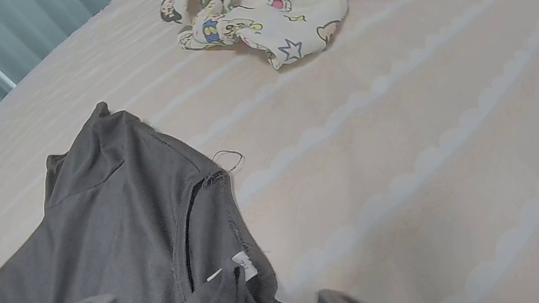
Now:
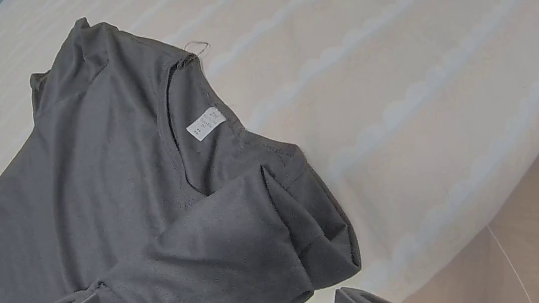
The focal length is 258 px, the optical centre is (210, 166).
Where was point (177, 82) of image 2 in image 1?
[200, 206]
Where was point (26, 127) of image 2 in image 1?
[37, 213]
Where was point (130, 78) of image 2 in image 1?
[147, 189]
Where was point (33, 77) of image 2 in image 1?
[50, 158]
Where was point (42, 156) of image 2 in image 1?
[46, 256]
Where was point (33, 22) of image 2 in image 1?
[65, 88]
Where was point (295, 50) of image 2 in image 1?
[355, 177]
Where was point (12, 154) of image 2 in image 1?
[21, 238]
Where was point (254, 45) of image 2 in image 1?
[301, 165]
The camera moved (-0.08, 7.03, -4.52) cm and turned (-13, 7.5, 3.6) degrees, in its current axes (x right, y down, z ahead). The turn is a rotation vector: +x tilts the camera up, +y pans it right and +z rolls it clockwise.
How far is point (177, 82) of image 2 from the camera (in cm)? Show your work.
Match in image 1: (200, 206)
Lens distortion: small
With the camera's turn undone = (200, 206) rotated by (13, -7.5, -3.6) degrees = (167, 149)
Parallax in y = 149 - 82 = 67 px
Pixels from centre = 149 - 166 = -17 px
Depth = (focal length × move down - pixels from centre × move ahead) / parallax = (258 × 7.03 - (-17) × (-4.52)) / 67 = (1813.74 - 76.84) / 67 = 1736.9 / 67 = 25.9 cm
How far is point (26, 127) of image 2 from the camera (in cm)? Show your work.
Match in image 1: (37, 213)
Lens distortion: too large to triangulate
Depth ≈ 34.4 cm
